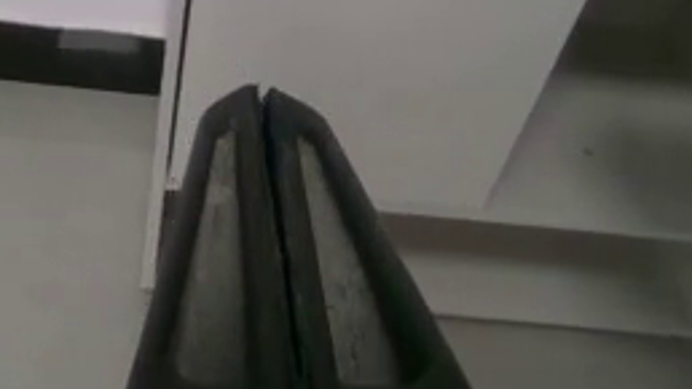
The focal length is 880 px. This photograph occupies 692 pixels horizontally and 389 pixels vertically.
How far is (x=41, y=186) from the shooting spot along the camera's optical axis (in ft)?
2.717

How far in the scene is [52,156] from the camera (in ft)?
2.792

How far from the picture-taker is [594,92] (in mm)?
874

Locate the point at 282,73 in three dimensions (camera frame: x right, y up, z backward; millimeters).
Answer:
(-46, 85, -613)

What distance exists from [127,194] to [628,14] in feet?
1.781

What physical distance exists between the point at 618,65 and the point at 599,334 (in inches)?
10.27

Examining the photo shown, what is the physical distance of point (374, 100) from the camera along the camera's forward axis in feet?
2.113

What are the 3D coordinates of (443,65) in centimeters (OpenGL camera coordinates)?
(6.5, 9.0, -62.7)

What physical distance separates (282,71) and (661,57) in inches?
18.73

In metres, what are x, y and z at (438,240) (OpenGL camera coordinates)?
(0.084, -0.044, -0.877)

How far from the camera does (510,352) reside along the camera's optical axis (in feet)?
2.813

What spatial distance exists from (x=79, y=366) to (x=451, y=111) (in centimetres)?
37.3

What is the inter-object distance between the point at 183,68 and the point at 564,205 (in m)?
0.360

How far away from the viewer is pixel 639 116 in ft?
2.847

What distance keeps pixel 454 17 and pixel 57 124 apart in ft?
1.523

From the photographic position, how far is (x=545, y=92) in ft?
2.816

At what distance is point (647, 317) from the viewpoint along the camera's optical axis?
2.978ft

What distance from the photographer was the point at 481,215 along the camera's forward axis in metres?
0.750
